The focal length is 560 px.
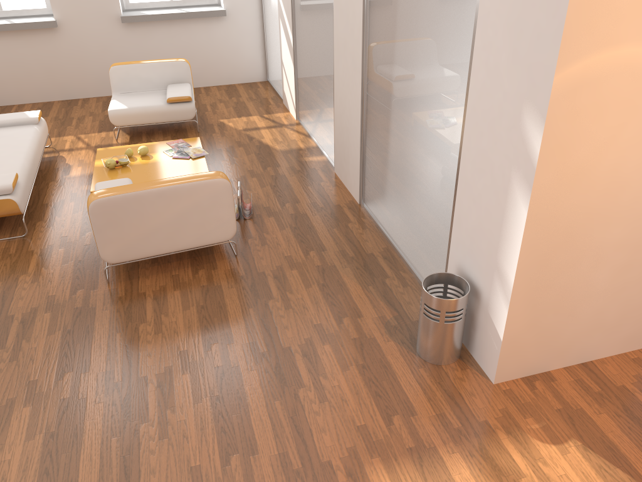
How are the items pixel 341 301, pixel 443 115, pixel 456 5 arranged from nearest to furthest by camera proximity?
pixel 456 5 < pixel 443 115 < pixel 341 301

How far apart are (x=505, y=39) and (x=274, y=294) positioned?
206 cm

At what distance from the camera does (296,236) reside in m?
4.27

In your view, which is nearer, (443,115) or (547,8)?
(547,8)

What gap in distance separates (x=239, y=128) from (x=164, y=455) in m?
4.41

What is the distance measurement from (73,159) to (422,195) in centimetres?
387

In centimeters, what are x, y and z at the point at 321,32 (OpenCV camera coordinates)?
(0, -189, 505)

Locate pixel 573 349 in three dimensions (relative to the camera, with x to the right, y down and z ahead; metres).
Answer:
(1.35, 0.58, 2.97)

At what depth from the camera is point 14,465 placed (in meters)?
2.55

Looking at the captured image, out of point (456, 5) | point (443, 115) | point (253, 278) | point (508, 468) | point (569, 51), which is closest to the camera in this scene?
point (569, 51)

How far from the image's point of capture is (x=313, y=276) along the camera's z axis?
3.80 meters

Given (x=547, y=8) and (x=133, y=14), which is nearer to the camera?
(x=547, y=8)

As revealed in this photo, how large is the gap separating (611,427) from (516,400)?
0.44 meters

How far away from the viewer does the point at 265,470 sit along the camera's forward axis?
8.22ft

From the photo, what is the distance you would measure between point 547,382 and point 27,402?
2.71m

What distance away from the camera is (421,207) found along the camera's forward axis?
351 cm

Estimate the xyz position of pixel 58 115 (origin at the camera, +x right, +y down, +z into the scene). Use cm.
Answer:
(-325, -156, 688)

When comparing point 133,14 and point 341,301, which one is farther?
point 133,14

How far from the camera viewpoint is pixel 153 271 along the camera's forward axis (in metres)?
3.89

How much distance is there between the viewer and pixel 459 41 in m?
2.75

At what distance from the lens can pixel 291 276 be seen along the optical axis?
3.81 m

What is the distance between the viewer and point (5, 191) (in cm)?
416

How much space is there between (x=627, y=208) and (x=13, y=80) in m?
7.31
